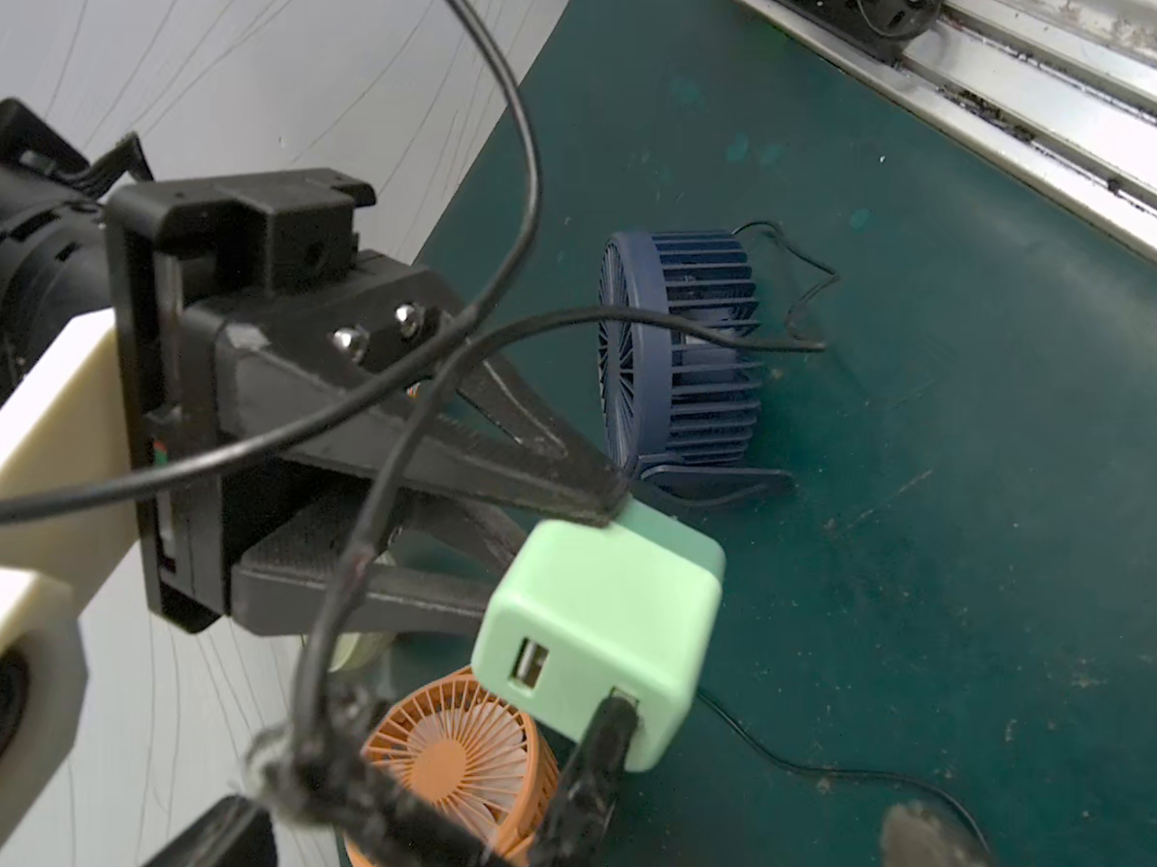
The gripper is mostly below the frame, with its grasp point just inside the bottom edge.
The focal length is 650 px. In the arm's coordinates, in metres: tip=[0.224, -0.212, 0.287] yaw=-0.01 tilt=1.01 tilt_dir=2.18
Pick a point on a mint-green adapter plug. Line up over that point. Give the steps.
Mint-green adapter plug: at (604, 598)
Where the gripper would land: (581, 840)
Error right in the image ≈ -0.005 m (measured parallel to the ground, though from here the point appears right of the landing spot)
Error up in the image ≈ 0.034 m
Image right, in the arm's axes = (cos(yaw), sin(yaw)) = (cos(-0.01), sin(-0.01)) = (1.000, -0.010)
Image up, in the arm's axes = (-sin(yaw), cos(yaw)) = (0.010, 1.000)
Move = error right · image right + error up · image up = -0.005 · (1.000, -0.010) + 0.034 · (0.010, 1.000) = (-0.005, 0.034) m
Target = tip + move = (0.224, -0.212) + (-0.005, 0.034) = (0.219, -0.178) m
Length of the move = √((-0.005)² + 0.034²) = 0.034 m
Already lined up (within 0.02 m)? 0.034 ≥ 0.02, so no
